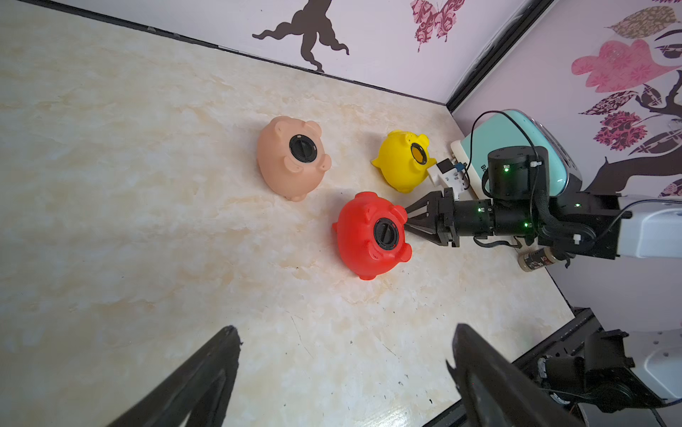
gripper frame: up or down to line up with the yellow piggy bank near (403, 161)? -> Down.
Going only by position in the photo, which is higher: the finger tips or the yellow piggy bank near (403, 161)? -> The yellow piggy bank near (403, 161).
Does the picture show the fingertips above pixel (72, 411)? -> Yes.
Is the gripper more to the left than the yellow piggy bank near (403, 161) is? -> Yes.
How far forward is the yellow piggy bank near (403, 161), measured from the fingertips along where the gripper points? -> About 38.5 cm.
